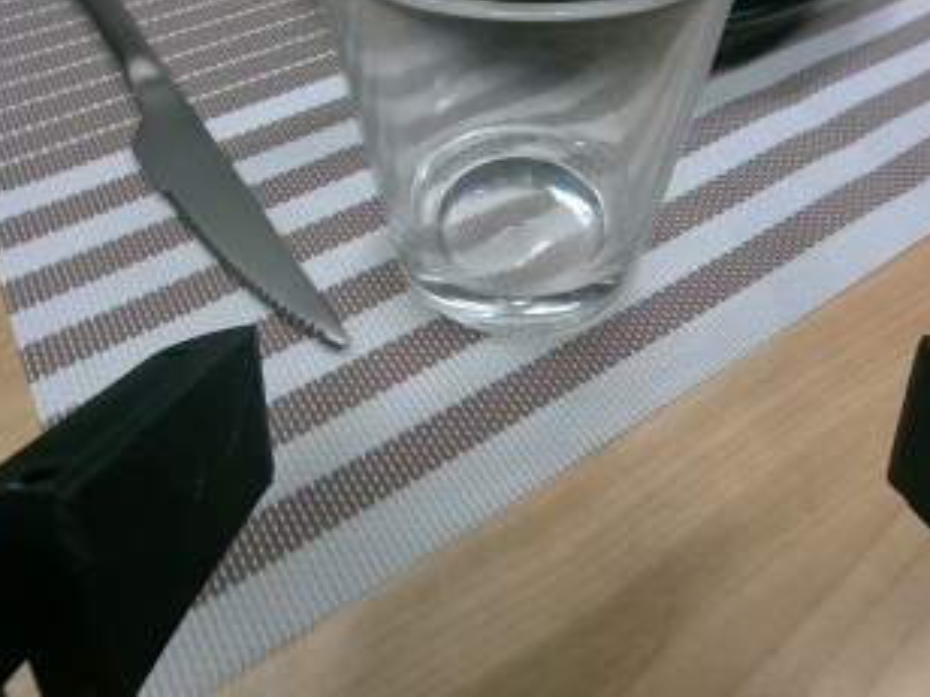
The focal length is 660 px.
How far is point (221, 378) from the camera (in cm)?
7.9
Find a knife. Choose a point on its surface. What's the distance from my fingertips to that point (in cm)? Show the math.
Where the fingertips would meet: at (575, 378), depth ≈ 11.4 cm
Knife: at (188, 167), depth ≈ 18.3 cm
Ahead = object depth − fingertip depth = 18.3 − 11.4 = 6.9 cm
Right of the fingertips ≈ -10.3 cm
Down from the fingertips ≈ -5.5 cm
Distance = √(ahead² + right² + down²) = √(6.9² + (-10.3)² + (-5.5)²) = 13.6 cm
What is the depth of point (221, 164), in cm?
18.4
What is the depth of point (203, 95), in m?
0.204
